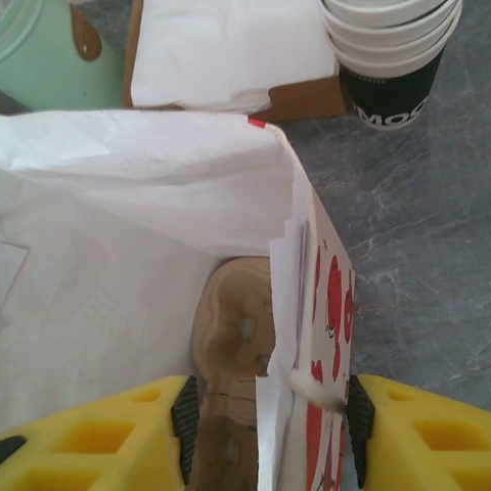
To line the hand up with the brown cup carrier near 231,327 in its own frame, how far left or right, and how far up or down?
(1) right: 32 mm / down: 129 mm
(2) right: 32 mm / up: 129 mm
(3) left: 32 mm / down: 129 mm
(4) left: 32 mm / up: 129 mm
(3) left: 32 mm / down: 129 mm
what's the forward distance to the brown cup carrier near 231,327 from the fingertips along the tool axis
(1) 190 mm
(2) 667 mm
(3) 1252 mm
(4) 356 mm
(1) 190 mm
